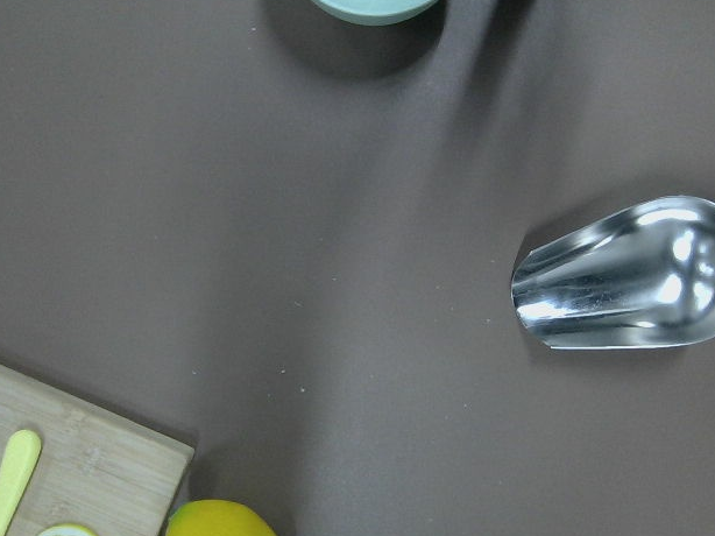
<question>What distance separates the spot at pixel 498,535 from the spot at pixel 688,444? Give it in mm.</question>
<answer>Around 153 mm</answer>
<question>Based on this photo, what's the distance between the spot at pixel 390,333 and the spot at pixel 266,535? Give it in mm.</question>
<answer>Around 158 mm</answer>
<question>Using depth, how far is the spot at pixel 655,517 from the spot at pixel 488,276? Give it in mm.</question>
<answer>Around 215 mm</answer>
<question>depth from camera for the spot at pixel 488,276
Give it in mm.</question>
<answer>Around 389 mm</answer>
<question>Give the depth of the spot at pixel 313,345 relative to the camera. Give it in mm.</question>
<answer>Around 391 mm</answer>
<question>Estimate how far from the lens the spot at pixel 498,535 is. Give it in mm.</question>
<answer>Around 391 mm</answer>
